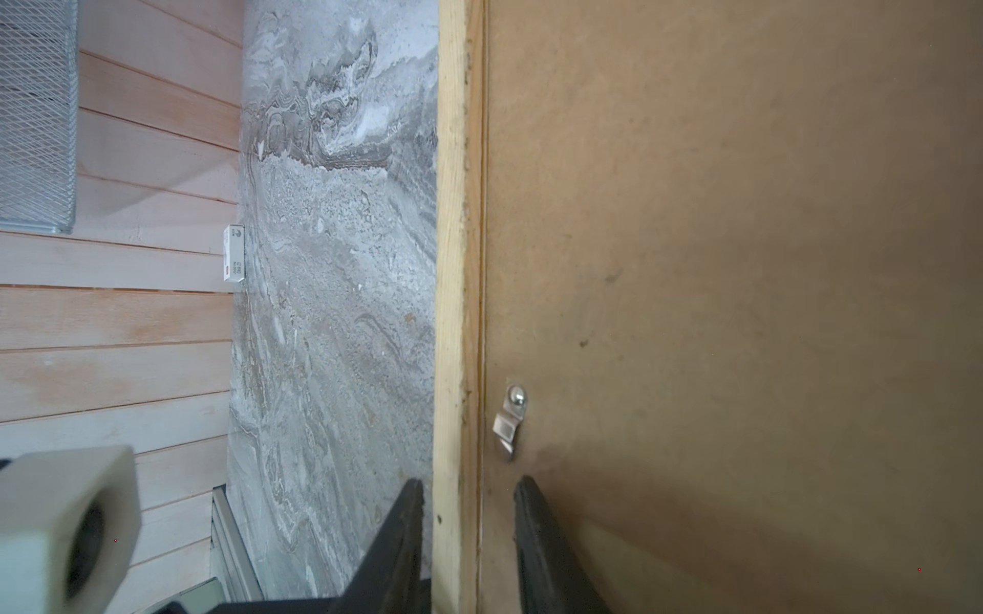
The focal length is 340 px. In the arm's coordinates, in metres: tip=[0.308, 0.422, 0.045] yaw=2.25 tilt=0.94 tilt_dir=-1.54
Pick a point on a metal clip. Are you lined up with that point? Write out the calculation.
Metal clip: at (511, 422)
Going straight down, the gripper lands at: (504, 477)
Offset right in the picture ≈ 0.003 m
Offset up in the picture ≈ 0.016 m
Picture right, in the arm's axes = (cos(yaw), sin(yaw)) = (cos(2.25), sin(2.25)) = (-0.628, 0.778)
Picture up, in the arm's axes = (-sin(yaw), cos(yaw)) = (-0.778, -0.628)
Move = offset right × picture right + offset up × picture up = 0.003 × (-0.628, 0.778) + 0.016 × (-0.778, -0.628) = (-0.014, -0.008) m
Target = tip + move = (0.308, 0.422) + (-0.014, -0.008) = (0.294, 0.414) m
Distance to move = √((-0.014)² + (-0.008)²) = 0.016 m
Lined up (within 0.02 m)? 0.016 < 0.02, so yes
